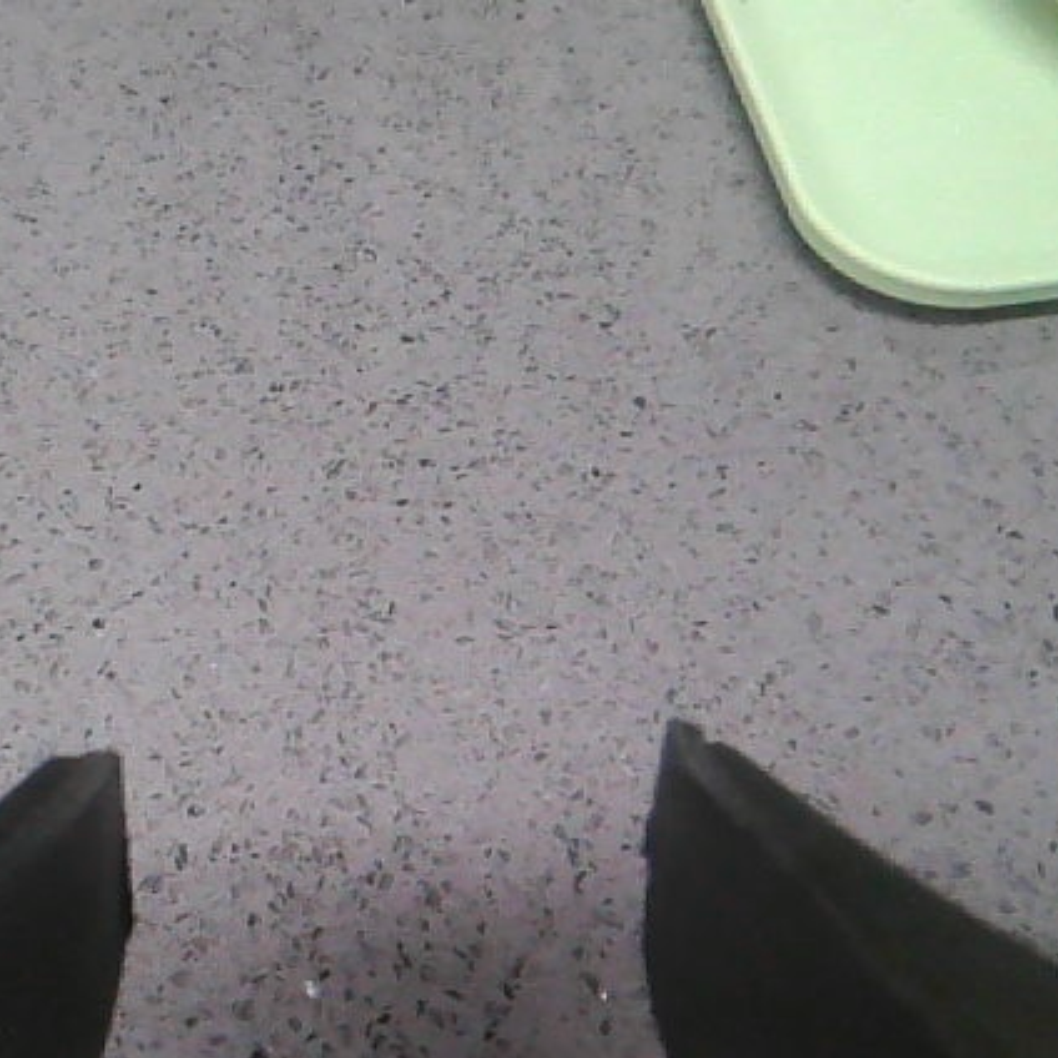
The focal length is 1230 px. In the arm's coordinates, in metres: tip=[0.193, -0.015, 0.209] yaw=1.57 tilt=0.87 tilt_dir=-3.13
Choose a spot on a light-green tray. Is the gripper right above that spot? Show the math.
Light-green tray: pixel (971, 155)
Spot straight below the gripper: (362, 1044)
Error right in the image ≈ 0.143 m
Error up in the image ≈ 0.203 m
Image right, in the arm's axes = (cos(yaw), sin(yaw)) = (cos(1.57), sin(1.57)) = (0.001, 1.000)
Image up, in the arm's axes = (-sin(yaw), cos(yaw)) = (-1.000, 0.001)
Move = error right × image right + error up × image up = 0.143 × (0.001, 1.000) + 0.203 × (-1.000, 0.001) = (-0.203, 0.143) m
Target = tip + move = (0.193, -0.015) + (-0.203, 0.143) = (-0.010, 0.128) m
Length of the move = √((-0.203)² + 0.143²) = 0.248 m
Lined up (within 0.02 m)? 0.248 ≥ 0.02, so no
